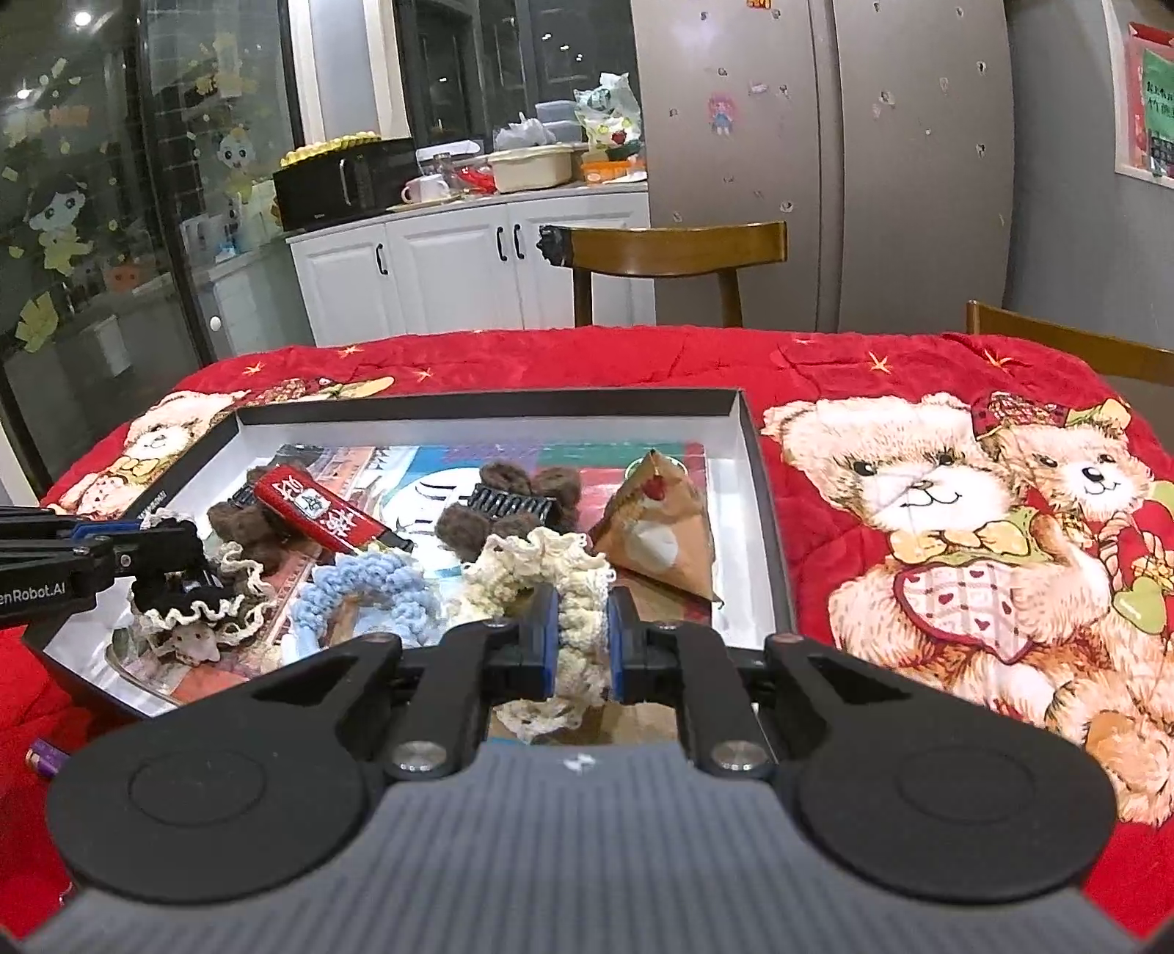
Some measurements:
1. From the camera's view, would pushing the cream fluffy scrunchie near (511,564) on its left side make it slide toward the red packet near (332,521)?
no
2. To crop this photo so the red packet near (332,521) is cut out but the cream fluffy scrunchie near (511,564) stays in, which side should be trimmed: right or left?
left
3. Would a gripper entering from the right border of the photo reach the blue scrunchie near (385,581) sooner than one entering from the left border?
no
